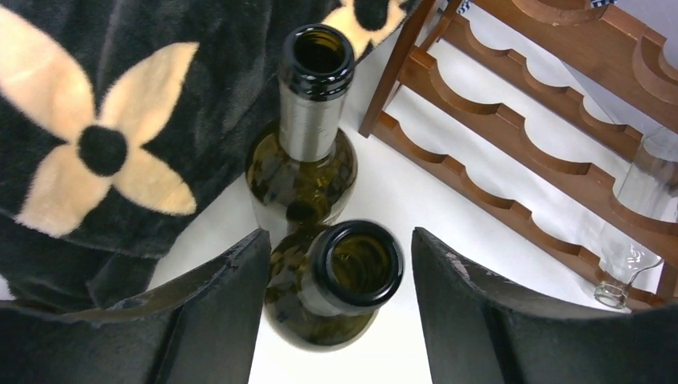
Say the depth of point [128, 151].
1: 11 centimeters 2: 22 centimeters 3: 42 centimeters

2

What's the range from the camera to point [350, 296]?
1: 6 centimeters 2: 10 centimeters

2

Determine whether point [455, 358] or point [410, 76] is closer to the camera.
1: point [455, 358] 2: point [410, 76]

1

